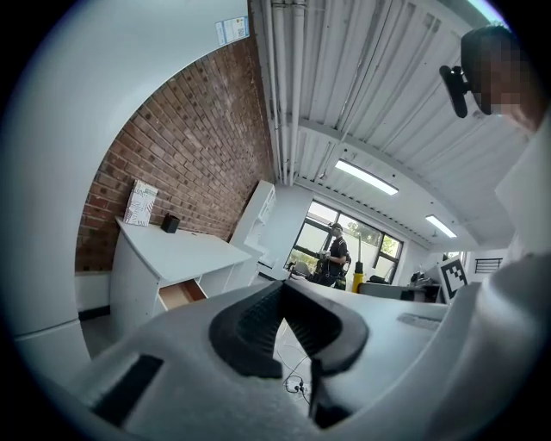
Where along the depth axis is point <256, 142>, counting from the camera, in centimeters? 167.6
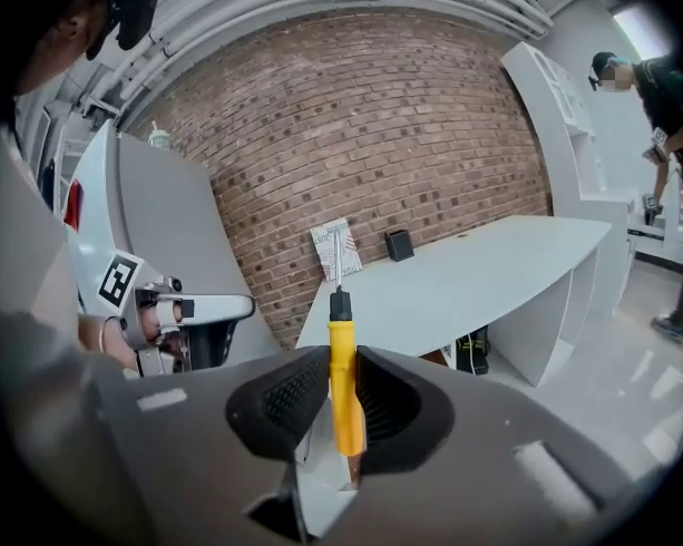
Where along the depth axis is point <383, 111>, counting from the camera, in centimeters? 62.3
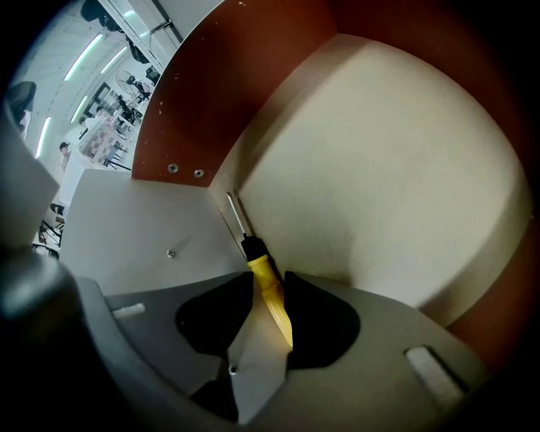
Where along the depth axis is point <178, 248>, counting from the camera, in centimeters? 9.5
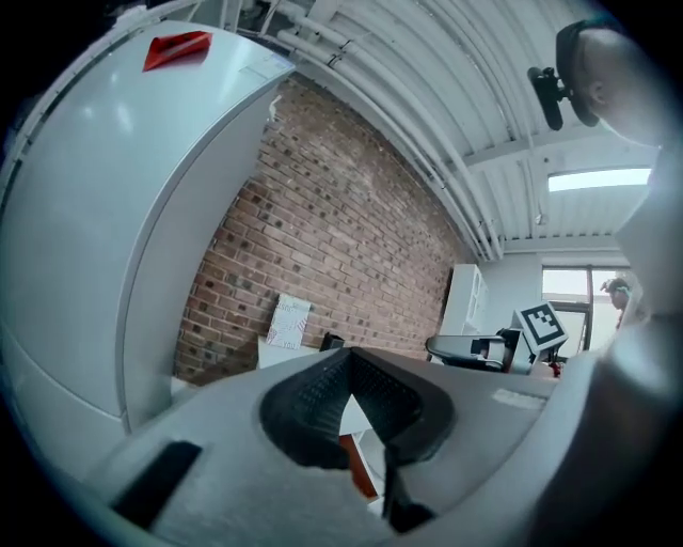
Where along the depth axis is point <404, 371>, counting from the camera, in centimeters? 7.5
